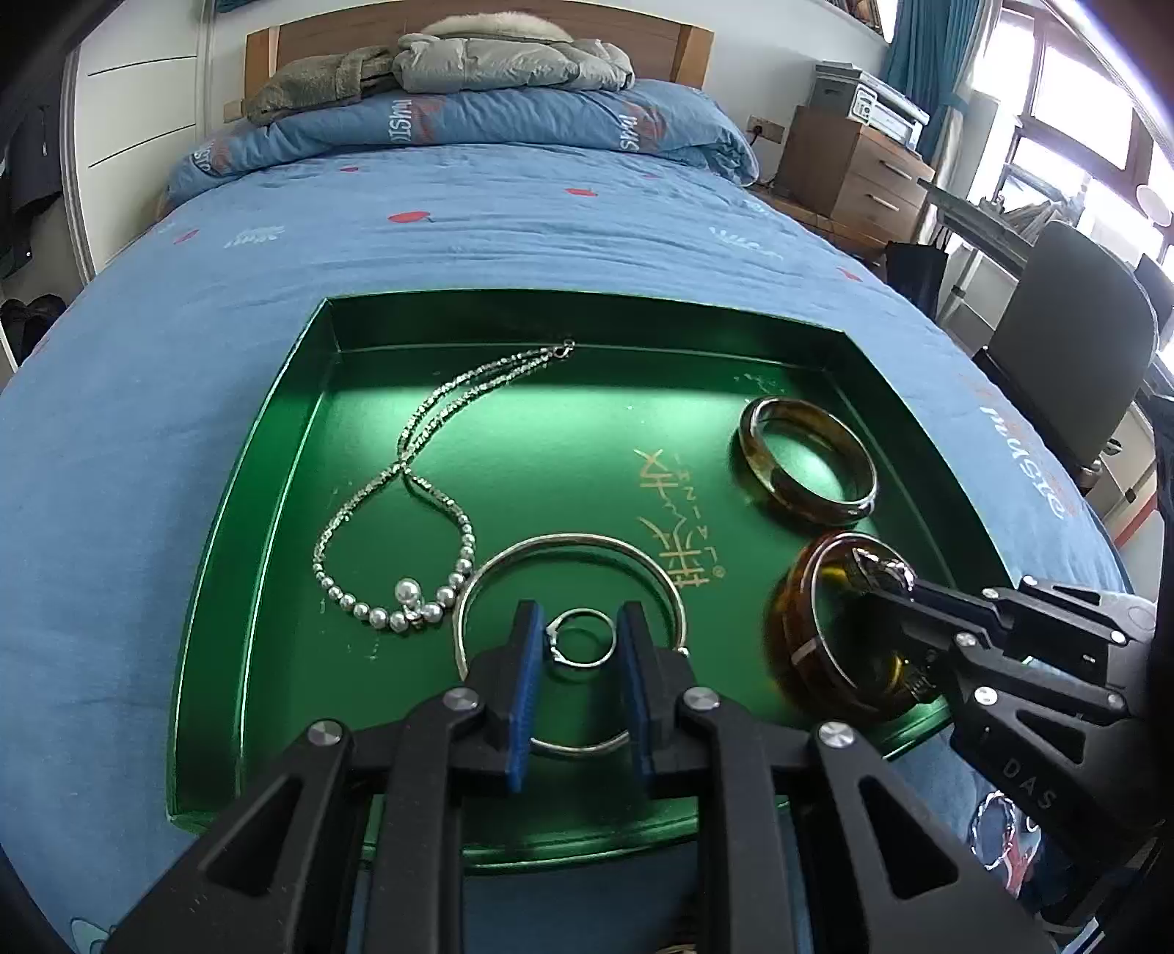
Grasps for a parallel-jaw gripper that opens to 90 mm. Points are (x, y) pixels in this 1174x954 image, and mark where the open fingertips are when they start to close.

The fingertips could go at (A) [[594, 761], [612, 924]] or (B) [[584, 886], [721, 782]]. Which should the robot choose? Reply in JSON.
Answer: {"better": "A", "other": "slips"}

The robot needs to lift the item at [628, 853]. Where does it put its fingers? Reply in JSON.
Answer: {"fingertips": [[580, 800], [597, 893]]}

